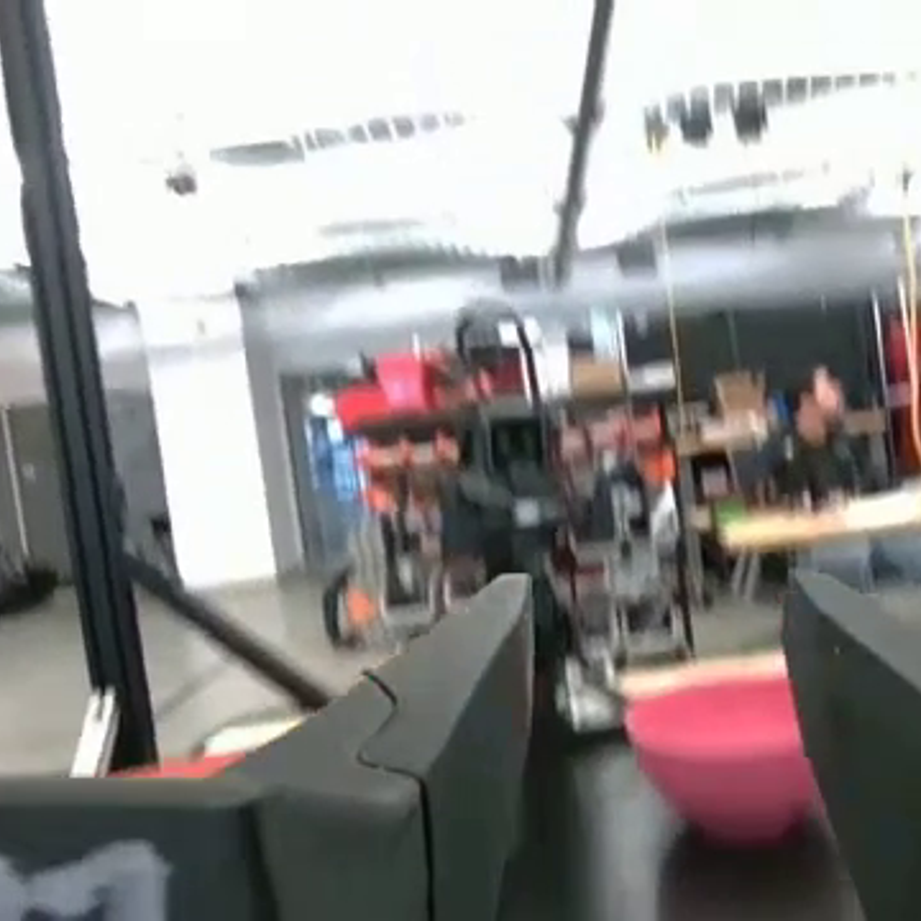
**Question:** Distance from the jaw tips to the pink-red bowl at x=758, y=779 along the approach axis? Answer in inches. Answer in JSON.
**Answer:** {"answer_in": 12.2}

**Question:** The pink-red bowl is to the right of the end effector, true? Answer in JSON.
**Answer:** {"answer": true}

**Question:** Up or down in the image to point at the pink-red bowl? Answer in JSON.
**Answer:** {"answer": "down"}

